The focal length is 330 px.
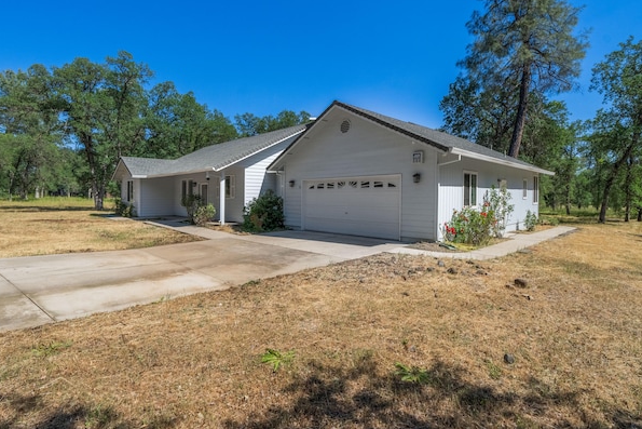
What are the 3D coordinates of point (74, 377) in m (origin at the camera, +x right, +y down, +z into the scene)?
(-2.06, 1.36, 2.80)

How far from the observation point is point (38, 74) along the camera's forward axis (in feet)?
90.1

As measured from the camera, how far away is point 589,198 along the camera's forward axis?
35455 millimetres

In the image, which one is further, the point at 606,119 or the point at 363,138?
the point at 606,119

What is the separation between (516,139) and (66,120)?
1251 inches

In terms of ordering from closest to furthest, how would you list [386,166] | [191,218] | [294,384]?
[294,384]
[386,166]
[191,218]

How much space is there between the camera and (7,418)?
2285 millimetres

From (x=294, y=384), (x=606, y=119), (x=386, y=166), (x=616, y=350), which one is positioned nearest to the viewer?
(x=294, y=384)

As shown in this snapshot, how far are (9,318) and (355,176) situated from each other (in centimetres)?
935

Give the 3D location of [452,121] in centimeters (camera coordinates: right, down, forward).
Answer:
(1128, -794, 2810)

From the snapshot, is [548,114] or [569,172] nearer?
[548,114]

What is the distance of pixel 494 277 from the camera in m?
6.10

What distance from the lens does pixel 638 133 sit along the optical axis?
19.1 m

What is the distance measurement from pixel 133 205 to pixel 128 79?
40.1ft

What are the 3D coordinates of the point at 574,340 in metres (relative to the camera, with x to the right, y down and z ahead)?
(2.75, 1.37, 3.55)

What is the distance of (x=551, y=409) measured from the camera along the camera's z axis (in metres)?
2.45

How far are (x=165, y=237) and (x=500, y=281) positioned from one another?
10.5 meters

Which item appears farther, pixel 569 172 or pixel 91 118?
pixel 569 172

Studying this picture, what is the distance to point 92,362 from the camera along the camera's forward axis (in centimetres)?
306

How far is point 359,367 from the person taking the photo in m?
3.01

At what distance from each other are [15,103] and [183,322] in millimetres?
38355

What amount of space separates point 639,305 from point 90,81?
3353 centimetres

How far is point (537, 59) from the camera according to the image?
746 inches
